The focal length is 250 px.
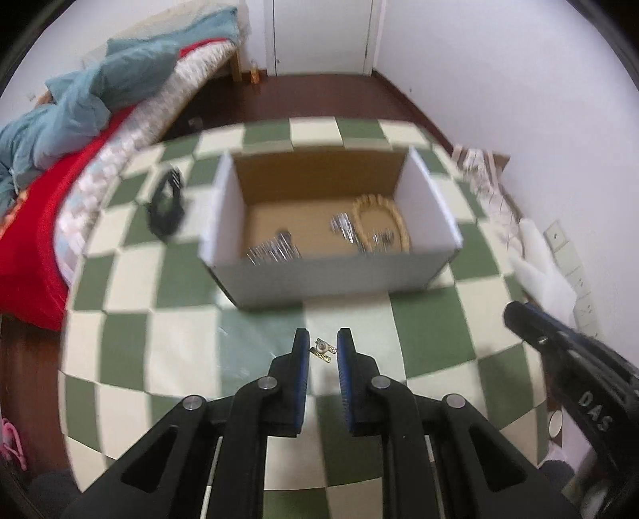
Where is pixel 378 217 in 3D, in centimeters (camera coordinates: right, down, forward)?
(6.2, -5.7, 25.5)

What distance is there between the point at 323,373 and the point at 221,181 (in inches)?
6.84

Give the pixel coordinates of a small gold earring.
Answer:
(322,351)

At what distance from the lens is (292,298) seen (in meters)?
0.201

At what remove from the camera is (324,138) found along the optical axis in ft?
1.079

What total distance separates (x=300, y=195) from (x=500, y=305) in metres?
0.250

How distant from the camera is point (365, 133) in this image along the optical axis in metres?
0.343

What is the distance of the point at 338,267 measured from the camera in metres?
0.163

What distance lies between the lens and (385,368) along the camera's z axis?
0.183 meters

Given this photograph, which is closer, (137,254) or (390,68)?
(137,254)

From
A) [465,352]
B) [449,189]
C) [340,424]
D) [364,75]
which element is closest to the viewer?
[340,424]

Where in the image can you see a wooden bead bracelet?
(383, 224)

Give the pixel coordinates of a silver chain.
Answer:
[274,252]

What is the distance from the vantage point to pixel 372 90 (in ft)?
4.913

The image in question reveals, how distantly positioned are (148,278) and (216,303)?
0.091 meters

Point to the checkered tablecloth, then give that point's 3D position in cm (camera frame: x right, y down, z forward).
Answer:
(160, 280), at (-16.4, 0.9, 21.1)

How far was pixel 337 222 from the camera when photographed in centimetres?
24.8

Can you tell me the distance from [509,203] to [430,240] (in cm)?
75.0

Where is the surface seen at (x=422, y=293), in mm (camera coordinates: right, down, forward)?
(95, 21, 216)

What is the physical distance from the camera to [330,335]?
0.195 meters
